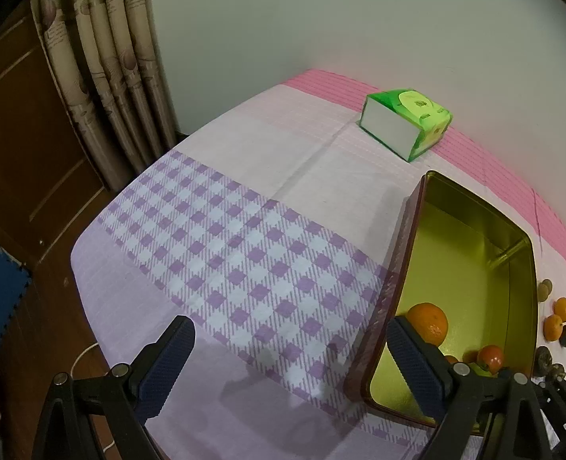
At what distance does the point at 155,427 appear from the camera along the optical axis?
126 mm

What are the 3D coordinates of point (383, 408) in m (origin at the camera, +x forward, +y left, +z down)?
(0.110, -0.061, 0.107)

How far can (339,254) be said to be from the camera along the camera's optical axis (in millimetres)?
216

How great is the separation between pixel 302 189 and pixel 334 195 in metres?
0.035

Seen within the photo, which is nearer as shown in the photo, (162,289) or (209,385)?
(209,385)

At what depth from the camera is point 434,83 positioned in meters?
0.346

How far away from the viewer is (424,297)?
19.4cm

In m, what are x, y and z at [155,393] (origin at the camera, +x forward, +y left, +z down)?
(0.062, 0.046, 0.055)

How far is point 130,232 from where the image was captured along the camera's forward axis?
0.742 ft

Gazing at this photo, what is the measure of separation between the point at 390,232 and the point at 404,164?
126 millimetres

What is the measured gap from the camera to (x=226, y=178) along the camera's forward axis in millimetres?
267

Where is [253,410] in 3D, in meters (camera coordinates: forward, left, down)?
(0.144, 0.023, 0.133)

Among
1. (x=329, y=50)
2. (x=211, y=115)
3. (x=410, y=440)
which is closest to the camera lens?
(x=410, y=440)

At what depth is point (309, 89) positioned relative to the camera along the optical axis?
404 millimetres

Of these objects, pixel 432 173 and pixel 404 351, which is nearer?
pixel 404 351

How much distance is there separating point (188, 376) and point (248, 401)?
0.051m

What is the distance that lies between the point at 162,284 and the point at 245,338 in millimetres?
90

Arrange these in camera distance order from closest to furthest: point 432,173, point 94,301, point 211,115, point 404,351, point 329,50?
point 404,351 < point 94,301 < point 432,173 < point 329,50 < point 211,115

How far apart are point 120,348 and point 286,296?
0.516ft

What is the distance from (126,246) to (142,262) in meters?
0.031

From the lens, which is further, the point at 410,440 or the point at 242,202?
the point at 242,202

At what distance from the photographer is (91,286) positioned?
189 millimetres

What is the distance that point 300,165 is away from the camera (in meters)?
0.280
